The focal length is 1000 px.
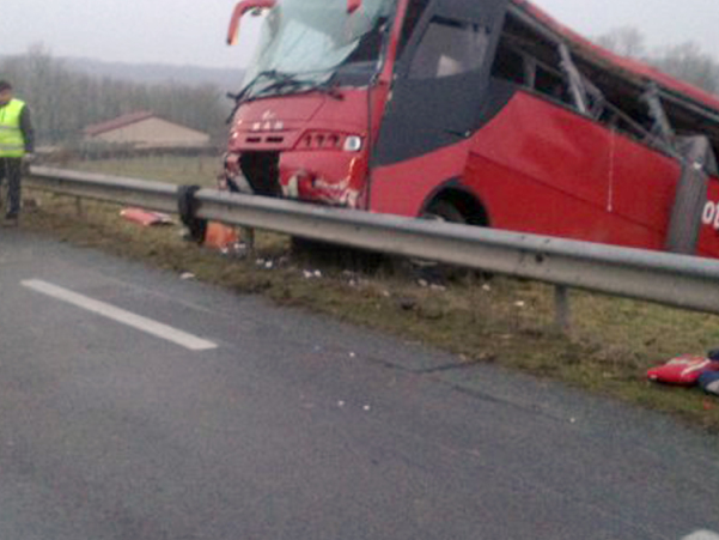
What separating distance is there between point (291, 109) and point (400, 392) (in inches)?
163

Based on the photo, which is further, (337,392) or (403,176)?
(403,176)

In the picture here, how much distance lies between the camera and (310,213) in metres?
8.45

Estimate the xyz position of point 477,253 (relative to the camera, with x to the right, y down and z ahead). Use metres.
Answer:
(0.87, -0.12, 7.42)

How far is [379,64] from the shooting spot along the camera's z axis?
867 centimetres

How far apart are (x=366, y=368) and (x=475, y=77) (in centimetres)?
414

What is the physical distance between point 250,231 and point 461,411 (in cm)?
481

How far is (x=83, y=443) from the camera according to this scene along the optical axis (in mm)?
4533

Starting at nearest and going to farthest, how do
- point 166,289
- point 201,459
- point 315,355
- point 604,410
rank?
point 201,459
point 604,410
point 315,355
point 166,289

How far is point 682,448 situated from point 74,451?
275cm

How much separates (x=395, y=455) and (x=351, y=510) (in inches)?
25.2

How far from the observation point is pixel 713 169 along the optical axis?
34.6 ft

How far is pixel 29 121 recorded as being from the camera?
12.2 m

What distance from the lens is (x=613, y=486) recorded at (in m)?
4.15

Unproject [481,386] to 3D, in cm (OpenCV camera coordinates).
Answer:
(68, 64, 558)

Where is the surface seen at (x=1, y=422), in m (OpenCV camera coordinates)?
(-1.73, 0.73, 4.81)

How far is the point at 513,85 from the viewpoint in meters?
9.47

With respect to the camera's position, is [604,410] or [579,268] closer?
[604,410]

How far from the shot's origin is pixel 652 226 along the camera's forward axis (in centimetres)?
1043

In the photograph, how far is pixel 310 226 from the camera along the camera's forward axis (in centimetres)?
853

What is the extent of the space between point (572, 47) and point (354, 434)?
651cm

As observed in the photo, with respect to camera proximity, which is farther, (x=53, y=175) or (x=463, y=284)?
(x=53, y=175)

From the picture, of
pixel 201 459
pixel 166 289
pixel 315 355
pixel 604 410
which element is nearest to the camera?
pixel 201 459
